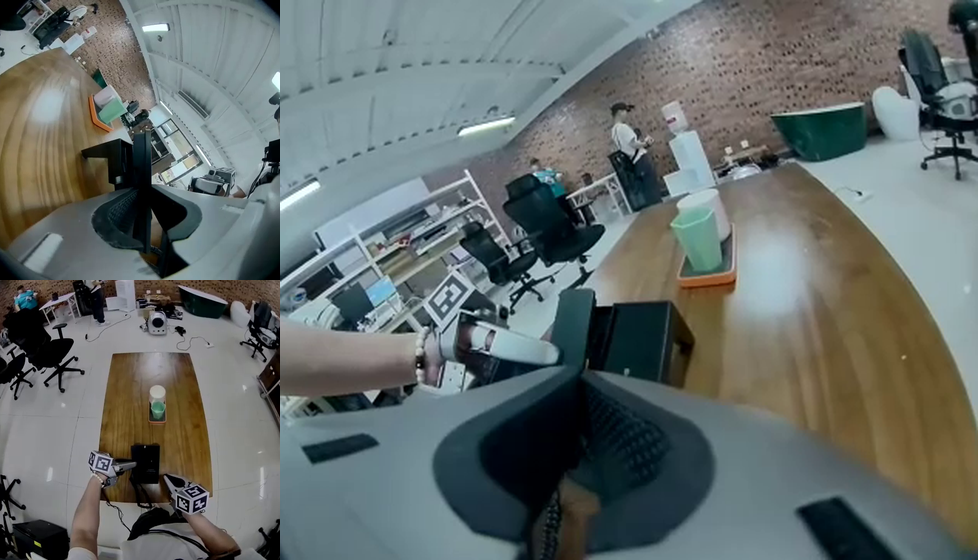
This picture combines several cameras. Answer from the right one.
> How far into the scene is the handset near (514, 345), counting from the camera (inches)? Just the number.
8.8
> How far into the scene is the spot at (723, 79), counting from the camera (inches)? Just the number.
94.3
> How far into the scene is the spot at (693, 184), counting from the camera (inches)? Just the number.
121.8
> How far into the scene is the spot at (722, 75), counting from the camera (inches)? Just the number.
93.2
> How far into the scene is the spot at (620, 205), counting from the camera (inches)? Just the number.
148.1
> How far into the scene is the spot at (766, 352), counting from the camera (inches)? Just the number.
9.8
